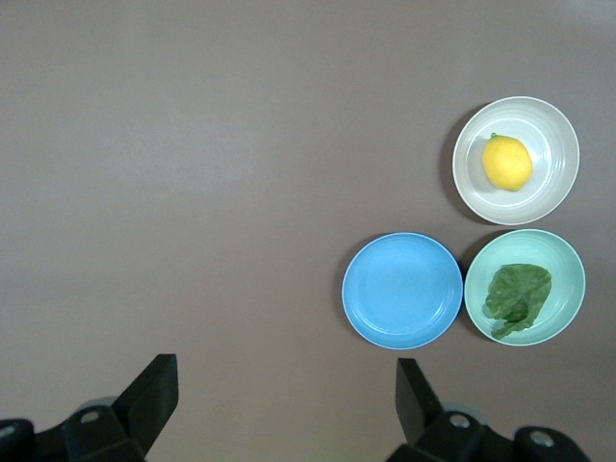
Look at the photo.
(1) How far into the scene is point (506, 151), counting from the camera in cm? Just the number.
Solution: 54.4
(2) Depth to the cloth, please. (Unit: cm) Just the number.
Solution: Not in this picture
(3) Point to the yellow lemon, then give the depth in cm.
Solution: (506, 162), 54.4 cm
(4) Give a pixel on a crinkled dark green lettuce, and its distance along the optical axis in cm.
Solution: (518, 297), 61.8 cm
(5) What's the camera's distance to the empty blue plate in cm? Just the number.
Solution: 62.5
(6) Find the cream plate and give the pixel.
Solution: (559, 192)
